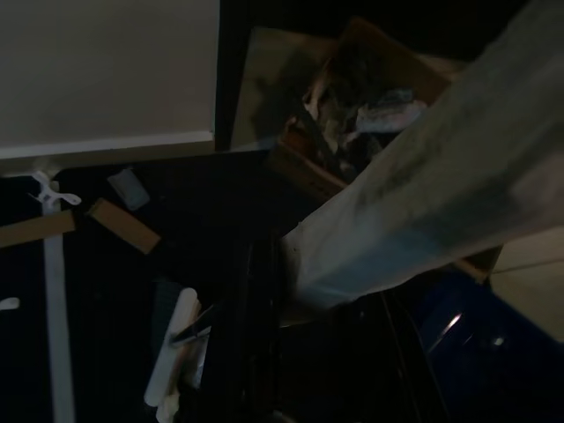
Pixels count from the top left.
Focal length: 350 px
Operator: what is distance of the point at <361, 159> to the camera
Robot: 57.2 cm.
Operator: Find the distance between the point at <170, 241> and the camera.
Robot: 60.1 cm.
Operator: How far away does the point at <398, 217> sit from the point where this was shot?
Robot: 6.2 cm.
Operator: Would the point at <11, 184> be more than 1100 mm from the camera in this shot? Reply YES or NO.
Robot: NO.
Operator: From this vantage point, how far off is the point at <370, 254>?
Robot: 6.6 cm.
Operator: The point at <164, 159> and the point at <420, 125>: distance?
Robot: 60.0 cm.
